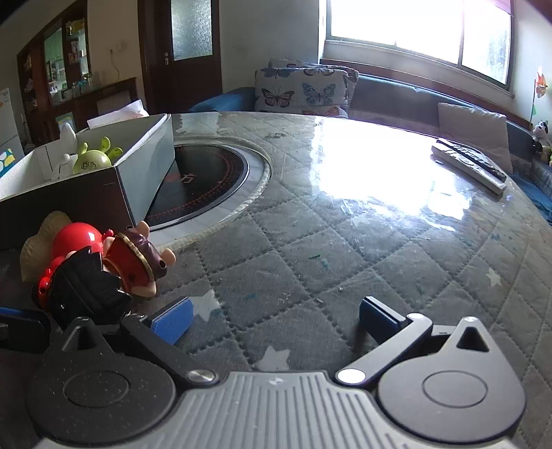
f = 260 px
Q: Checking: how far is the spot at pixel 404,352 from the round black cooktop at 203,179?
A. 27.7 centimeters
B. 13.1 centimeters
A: A.
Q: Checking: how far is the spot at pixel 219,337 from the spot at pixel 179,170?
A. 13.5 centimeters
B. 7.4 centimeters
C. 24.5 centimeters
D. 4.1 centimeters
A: C.
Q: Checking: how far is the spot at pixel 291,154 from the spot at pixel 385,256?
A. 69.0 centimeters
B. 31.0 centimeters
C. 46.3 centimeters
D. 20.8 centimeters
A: D.
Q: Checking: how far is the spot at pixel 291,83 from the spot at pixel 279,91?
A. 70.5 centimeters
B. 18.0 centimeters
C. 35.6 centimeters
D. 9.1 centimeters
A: D.
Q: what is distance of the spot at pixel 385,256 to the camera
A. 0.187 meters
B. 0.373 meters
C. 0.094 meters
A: A.
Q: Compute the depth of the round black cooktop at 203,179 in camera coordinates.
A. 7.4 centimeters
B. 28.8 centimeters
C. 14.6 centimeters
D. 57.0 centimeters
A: B.
